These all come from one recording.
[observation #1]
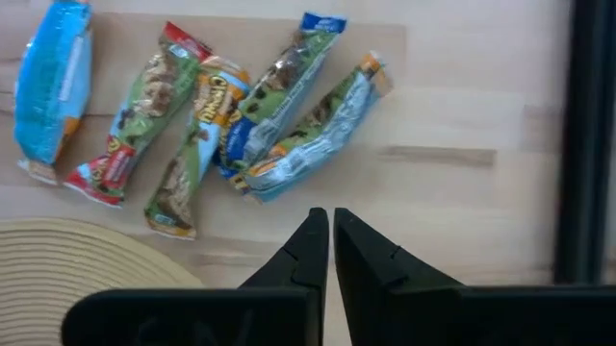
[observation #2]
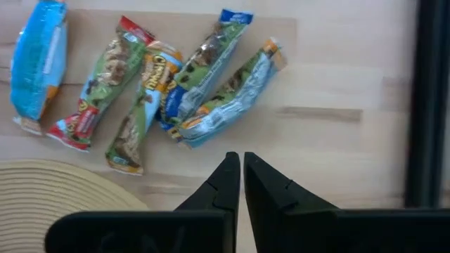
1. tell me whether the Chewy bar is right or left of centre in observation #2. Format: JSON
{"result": "left"}
